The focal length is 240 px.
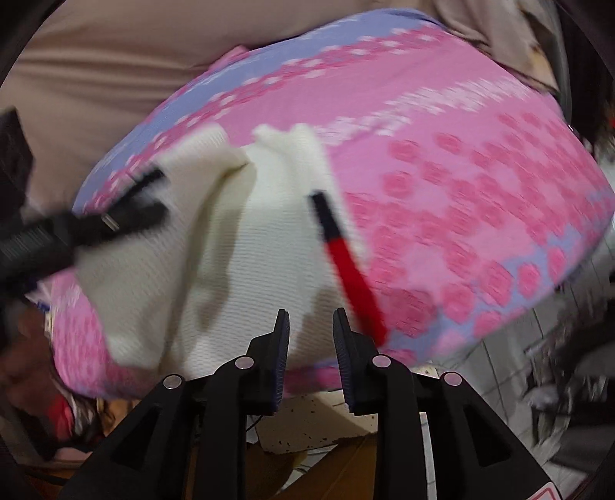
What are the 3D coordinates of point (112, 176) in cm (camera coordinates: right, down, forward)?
(-56.3, -23.8, 48.2)

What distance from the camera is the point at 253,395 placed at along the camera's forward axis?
0.227ft

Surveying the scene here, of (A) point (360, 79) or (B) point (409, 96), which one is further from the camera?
(A) point (360, 79)

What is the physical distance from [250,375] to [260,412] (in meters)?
0.014

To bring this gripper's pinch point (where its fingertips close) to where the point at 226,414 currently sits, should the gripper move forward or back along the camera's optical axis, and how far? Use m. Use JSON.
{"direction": "back", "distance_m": 0.073}

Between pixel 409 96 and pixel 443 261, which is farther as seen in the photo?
pixel 409 96

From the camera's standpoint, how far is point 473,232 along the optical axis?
0.176 meters

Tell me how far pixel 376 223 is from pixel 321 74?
1.097ft

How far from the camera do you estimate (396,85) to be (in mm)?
276

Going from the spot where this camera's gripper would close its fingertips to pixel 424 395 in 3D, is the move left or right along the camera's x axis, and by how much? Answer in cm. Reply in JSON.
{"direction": "right", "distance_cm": 4.1}

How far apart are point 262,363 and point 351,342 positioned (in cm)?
3.7

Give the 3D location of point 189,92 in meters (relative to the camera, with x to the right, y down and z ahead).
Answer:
(-0.329, -0.461, 0.483)

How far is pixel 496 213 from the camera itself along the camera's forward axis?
17.3cm

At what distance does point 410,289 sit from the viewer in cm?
17.6

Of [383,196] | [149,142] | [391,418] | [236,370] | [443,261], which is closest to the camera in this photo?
[391,418]

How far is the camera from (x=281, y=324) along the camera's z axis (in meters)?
0.107

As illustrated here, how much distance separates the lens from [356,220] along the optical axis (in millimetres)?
215

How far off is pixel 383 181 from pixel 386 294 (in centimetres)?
11.5

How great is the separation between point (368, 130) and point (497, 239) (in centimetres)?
19.1

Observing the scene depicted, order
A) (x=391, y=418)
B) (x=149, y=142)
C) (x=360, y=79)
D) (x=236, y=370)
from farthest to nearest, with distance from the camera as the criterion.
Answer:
(x=149, y=142) → (x=360, y=79) → (x=236, y=370) → (x=391, y=418)

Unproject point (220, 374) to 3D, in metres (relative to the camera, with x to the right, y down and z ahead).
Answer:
(-0.031, 0.040, 0.073)

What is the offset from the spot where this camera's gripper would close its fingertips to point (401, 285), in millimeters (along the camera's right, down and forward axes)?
(73, -16, 51)

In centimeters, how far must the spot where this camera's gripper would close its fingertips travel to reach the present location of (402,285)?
9.1

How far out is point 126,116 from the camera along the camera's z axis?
53.3 cm

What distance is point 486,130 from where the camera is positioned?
20.9cm

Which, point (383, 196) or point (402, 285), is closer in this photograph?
point (402, 285)
